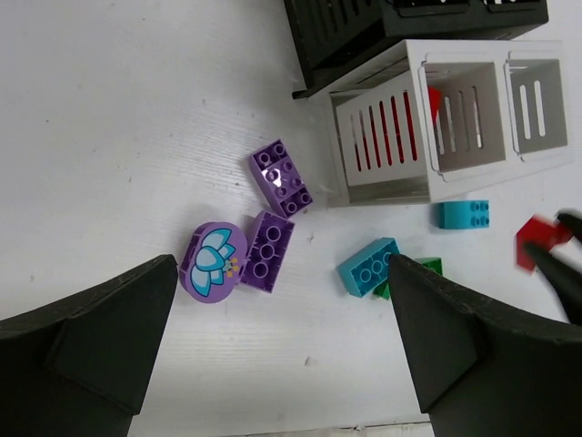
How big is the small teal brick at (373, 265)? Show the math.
True span ~ 6.7 cm
Endpoints: (345, 285), (398, 249)
Apparent span = sqrt((398 - 345)**2 + (285 - 249)**2) = 64 px
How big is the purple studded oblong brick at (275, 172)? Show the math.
True span ~ 6.2 cm
Endpoints: (262, 148), (297, 212)
Apparent span = sqrt((297 - 262)**2 + (212 - 148)**2) = 73 px
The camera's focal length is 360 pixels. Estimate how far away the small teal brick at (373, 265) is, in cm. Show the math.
Distance from the camera = focal length * true span / apparent span = 360 * 6.7 / 64 = 37.7 cm
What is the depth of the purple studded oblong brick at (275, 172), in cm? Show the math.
Distance from the camera = focal length * true span / apparent span = 360 * 6.2 / 73 = 30.6 cm
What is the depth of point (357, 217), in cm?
36.7
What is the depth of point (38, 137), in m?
0.24
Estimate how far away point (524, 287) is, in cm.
49.9
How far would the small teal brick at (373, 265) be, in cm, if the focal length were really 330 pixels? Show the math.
Distance from the camera = focal length * true span / apparent span = 330 * 6.7 / 64 = 34.5 cm
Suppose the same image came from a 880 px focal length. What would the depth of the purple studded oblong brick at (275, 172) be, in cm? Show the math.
Distance from the camera = focal length * true span / apparent span = 880 * 6.2 / 73 = 74.7 cm
